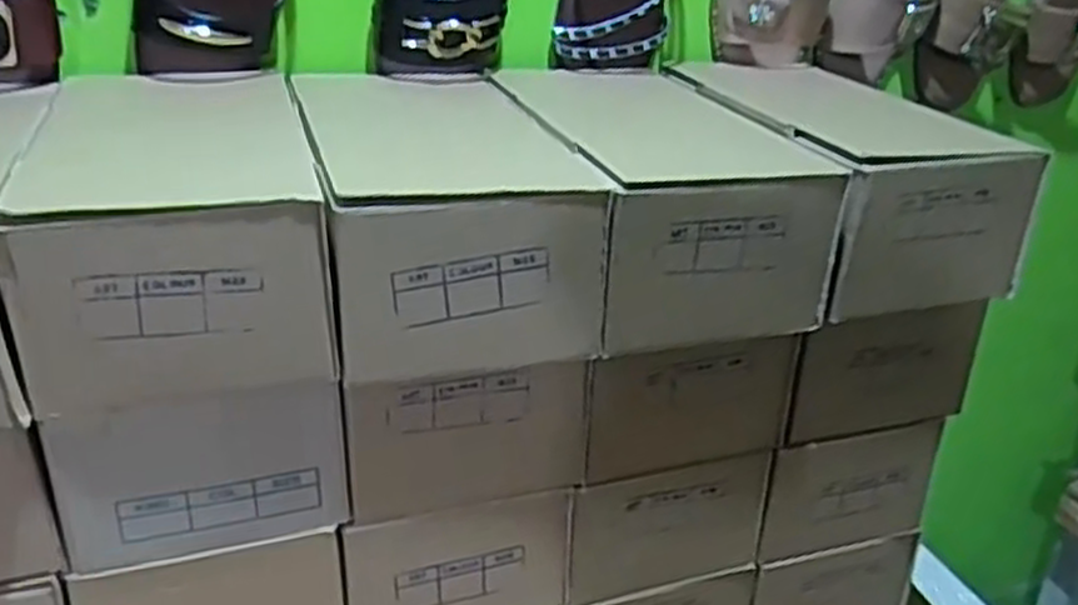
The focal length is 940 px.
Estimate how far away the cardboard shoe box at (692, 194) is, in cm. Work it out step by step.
Edge pixels: (492, 77), (819, 324)
Real size ≈ 27.3 cm
Apparent size = √((819 − 492)² + (324 − 77)²) = 410 px
Distance from the camera = focal length × real size ÷ apparent size = 940 × 27.3 ÷ 410 = 62.6 cm
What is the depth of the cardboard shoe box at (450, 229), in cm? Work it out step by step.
Edge pixels: (329, 223), (608, 223)
Real size ≈ 17.3 cm
Apparent size = 608 − 329 = 279 px
Distance from the camera = focal length × real size ÷ apparent size = 940 × 17.3 ÷ 279 = 58.3 cm
